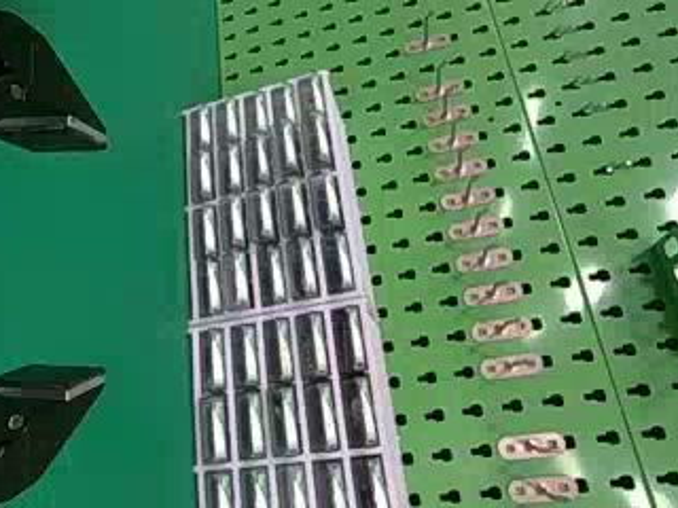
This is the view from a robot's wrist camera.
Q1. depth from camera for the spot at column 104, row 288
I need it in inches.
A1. approx. 16.4 in

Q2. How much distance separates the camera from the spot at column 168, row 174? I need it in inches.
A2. approx. 23.2 in

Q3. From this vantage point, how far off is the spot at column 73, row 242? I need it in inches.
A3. approx. 15.1 in

